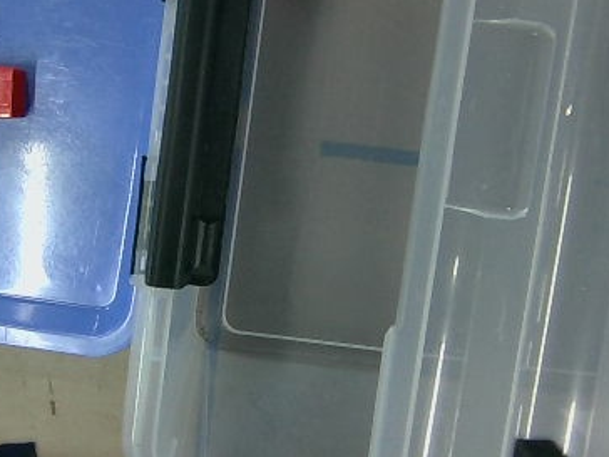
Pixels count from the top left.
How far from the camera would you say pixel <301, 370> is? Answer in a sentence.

The camera is separated from pixel <301, 370> by 52.7 centimetres.

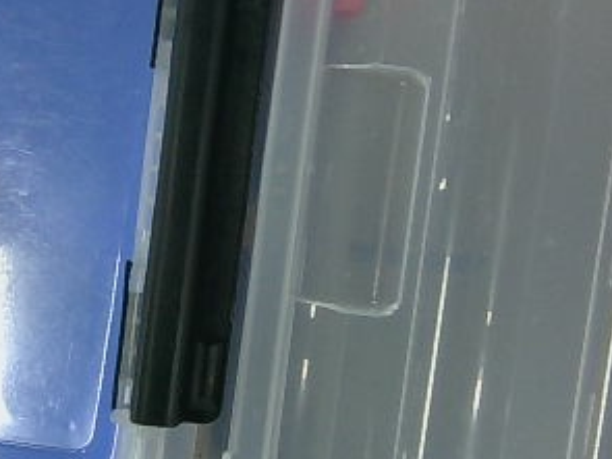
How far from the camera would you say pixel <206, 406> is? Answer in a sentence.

The camera is separated from pixel <206, 406> by 33.0 centimetres.

